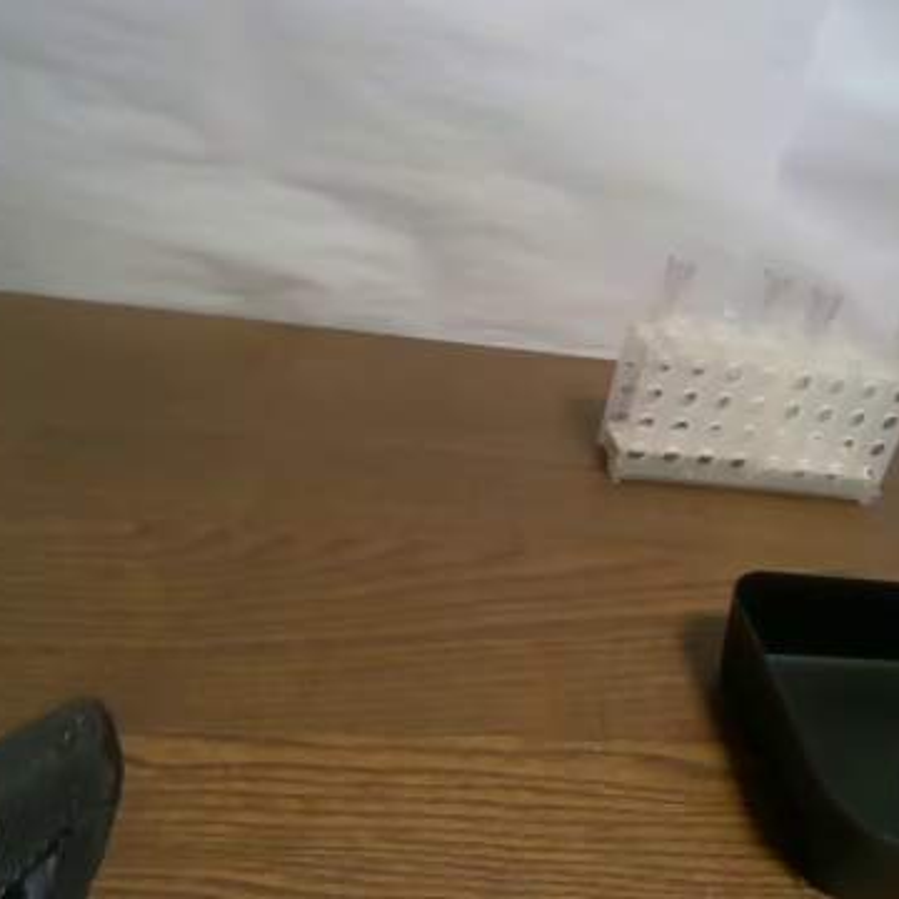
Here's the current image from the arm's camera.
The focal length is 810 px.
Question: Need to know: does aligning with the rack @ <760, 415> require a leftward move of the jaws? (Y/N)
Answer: N.

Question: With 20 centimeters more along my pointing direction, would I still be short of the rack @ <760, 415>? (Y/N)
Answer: Y.

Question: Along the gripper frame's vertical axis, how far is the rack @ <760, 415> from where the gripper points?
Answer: 12.7 centimeters down.

